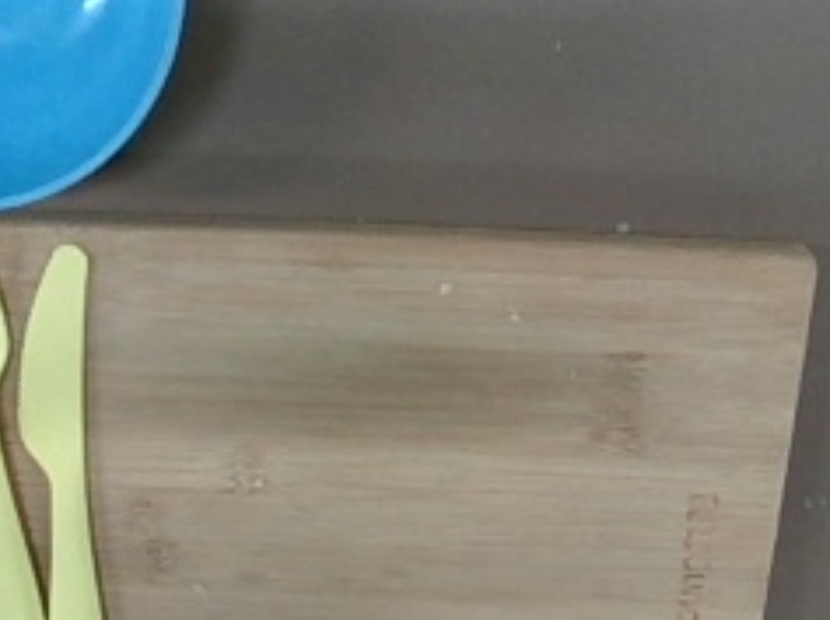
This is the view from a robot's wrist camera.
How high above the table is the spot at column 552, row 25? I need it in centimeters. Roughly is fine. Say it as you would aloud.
Zero centimetres

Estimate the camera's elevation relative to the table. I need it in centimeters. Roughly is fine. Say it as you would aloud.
Forty-two centimetres

